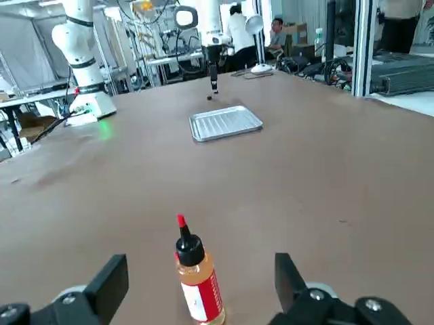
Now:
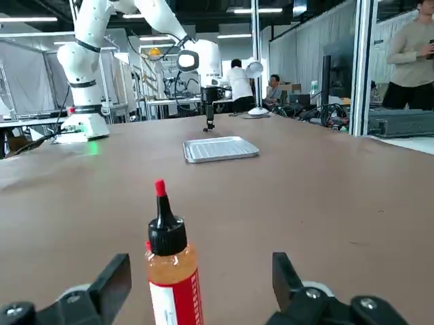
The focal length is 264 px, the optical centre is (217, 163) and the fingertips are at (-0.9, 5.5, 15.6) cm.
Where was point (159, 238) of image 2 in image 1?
[185, 256]
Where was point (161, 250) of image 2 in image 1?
[187, 263]
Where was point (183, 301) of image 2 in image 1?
[206, 294]
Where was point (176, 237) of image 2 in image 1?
[197, 253]
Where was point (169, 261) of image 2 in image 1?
[193, 269]
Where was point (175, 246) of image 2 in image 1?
[197, 259]
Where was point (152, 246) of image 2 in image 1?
[180, 260]
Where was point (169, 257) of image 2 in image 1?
[193, 267]
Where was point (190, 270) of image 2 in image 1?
[209, 273]
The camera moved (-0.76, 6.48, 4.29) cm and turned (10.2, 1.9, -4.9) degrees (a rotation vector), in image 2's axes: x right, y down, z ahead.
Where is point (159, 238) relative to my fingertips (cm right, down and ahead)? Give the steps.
Match in image 1: (185, 256)
Lens distortion: small
With the camera's turn undone = (185, 256) rotated by (-10.2, -1.9, 4.9) degrees = (162, 310)
Disparity in y = 310 - 238 = 72 px
Pixels from centre = 310 - 163 = 147 px
Depth = (focal length * move down - pixels from centre * move ahead) / disparity = (264 * 6.48 - 147 * 4.29) / 72 = (1710.72 - 630.63) / 72 = 1080.09 / 72 = 15.0 cm
Right of the camera = (x - centre x) * depth / focal length = (159 - 217) * 15.0 / 264 = -3.3 cm
Down from the camera = (y - centre y) * depth / focal length = (238 - 163) * 15.0 / 264 = 4.3 cm
Offset = (right, down, depth) - fingertips = (-3.3, 4.3, 15.0) - (-0.9, 5.5, 15.6) = (-2.4, -1.2, -0.6) cm
Between the fingers? maybe
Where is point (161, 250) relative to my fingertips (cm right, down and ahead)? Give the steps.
Match in image 1: (187, 263)
Lens distortion: small
With the camera's turn undone = (187, 263) rotated by (-10.2, -1.9, 4.9) degrees = (164, 318)
Disparity in y = 318 - 250 = 68 px
Pixels from centre = 318 - 163 = 155 px
Depth = (focal length * move down - pixels from centre * move ahead) / disparity = (264 * 6.48 - 155 * 4.29) / 68 = (1710.72 - 664.95) / 68 = 1045.77 / 68 = 15.4 cm
Right of the camera = (x - centre x) * depth / focal length = (161 - 217) * 15.4 / 264 = -3.3 cm
Down from the camera = (y - centre y) * depth / focal length = (250 - 163) * 15.4 / 264 = 5.1 cm
Offset = (right, down, depth) - fingertips = (-3.3, 5.1, 15.4) - (-0.9, 5.5, 15.6) = (-2.4, -0.4, -0.2) cm
Between the fingers? maybe
